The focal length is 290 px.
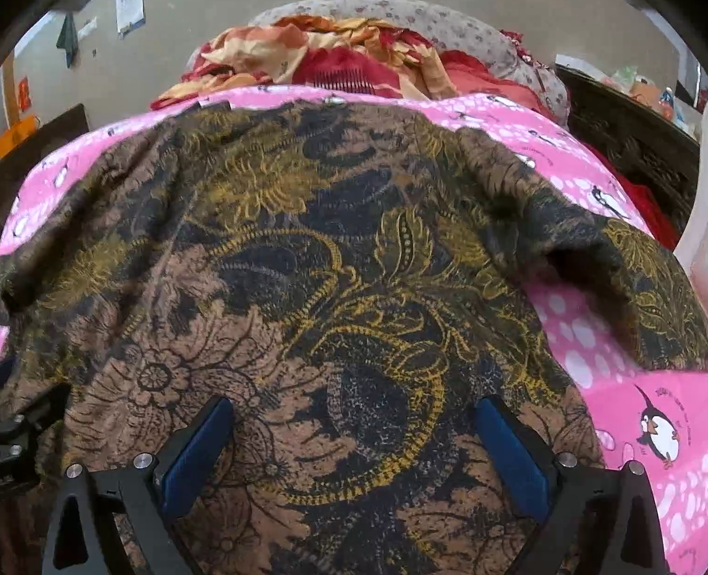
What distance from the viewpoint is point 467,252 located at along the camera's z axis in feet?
0.521

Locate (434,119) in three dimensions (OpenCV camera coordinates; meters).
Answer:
(0.102, -0.216, 0.311)

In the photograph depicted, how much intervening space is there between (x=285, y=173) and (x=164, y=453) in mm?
181

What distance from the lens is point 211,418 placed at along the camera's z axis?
8.2 centimetres

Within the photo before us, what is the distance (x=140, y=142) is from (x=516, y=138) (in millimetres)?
413

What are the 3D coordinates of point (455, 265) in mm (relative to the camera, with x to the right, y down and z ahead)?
(56, -13, 151)

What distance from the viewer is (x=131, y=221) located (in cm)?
17.1

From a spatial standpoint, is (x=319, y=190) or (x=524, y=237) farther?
(x=319, y=190)

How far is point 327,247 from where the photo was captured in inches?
6.11

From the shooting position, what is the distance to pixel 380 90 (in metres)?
0.567

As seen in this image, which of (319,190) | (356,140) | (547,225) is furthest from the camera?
(356,140)

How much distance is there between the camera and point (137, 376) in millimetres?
101

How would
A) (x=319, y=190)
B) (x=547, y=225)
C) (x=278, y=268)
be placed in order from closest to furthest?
1. (x=547, y=225)
2. (x=278, y=268)
3. (x=319, y=190)

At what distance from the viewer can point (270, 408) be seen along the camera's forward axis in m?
0.100

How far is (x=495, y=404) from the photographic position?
0.282 ft

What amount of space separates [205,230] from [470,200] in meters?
0.176

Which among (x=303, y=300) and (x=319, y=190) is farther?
(x=319, y=190)

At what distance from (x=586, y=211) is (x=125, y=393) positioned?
0.233 metres

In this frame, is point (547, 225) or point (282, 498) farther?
point (547, 225)

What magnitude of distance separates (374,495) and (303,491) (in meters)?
0.024

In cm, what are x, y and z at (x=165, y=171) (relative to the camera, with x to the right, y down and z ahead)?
(-16.0, -10.5, 19.6)

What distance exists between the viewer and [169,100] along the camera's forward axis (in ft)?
1.105

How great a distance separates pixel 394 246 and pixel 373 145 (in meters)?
0.099
